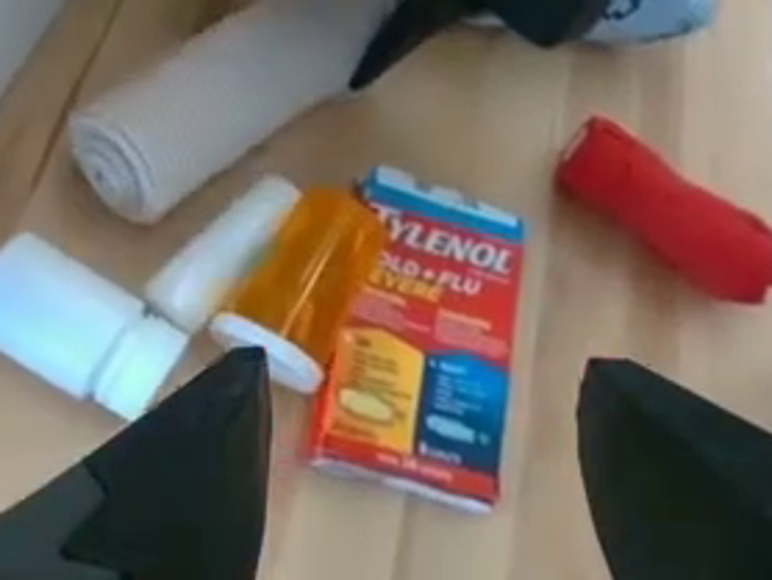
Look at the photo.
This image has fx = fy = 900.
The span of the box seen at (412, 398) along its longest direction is 13.0 centimeters.
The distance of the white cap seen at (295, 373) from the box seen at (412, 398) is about 5.2 centimeters.
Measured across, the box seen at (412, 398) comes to 7.3 centimeters.
